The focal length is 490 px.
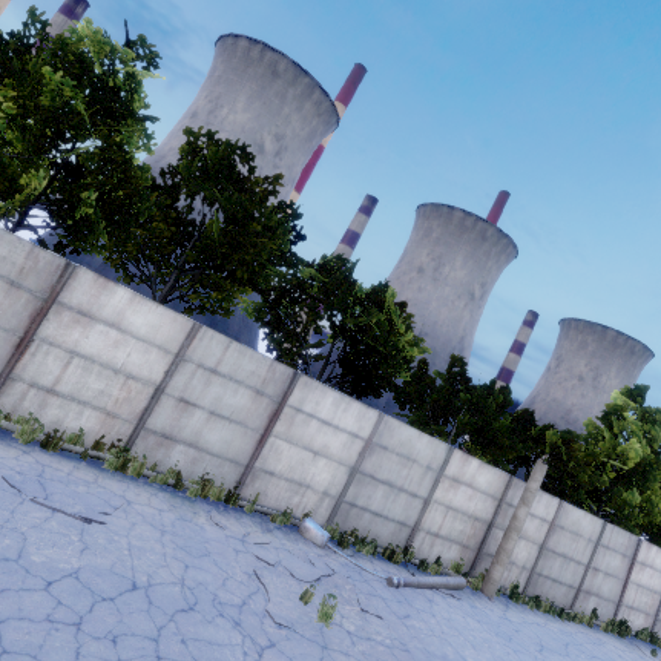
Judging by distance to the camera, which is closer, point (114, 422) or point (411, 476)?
point (114, 422)

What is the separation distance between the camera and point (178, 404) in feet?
42.1

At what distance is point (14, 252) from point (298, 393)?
7.38m

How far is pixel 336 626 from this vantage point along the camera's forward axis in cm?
979

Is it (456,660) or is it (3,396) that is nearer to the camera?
(456,660)

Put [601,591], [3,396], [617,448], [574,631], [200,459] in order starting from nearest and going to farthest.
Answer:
[3,396] < [200,459] < [574,631] < [601,591] < [617,448]

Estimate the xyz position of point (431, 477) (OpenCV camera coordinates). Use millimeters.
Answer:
(3344, 4733, 16061)

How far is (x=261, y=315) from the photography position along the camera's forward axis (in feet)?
73.1

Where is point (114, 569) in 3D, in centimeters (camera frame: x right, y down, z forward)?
(-334, 371, 827)

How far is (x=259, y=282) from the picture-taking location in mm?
19152

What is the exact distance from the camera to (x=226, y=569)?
9.90 m

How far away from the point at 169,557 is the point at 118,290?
6017mm

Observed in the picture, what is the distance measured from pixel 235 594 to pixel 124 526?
240 centimetres

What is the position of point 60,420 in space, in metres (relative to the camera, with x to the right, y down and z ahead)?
(-6.10, 2.01, 11.95)

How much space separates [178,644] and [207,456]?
6.20 m

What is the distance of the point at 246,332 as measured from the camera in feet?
261

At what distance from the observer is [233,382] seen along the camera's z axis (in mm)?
13278

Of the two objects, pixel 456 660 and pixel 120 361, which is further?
pixel 120 361

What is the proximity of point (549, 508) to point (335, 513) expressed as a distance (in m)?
8.86

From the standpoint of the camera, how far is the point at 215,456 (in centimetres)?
1338

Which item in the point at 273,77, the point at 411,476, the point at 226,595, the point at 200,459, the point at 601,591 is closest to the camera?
the point at 226,595

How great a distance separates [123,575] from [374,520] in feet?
28.9

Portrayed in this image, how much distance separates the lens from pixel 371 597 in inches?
466
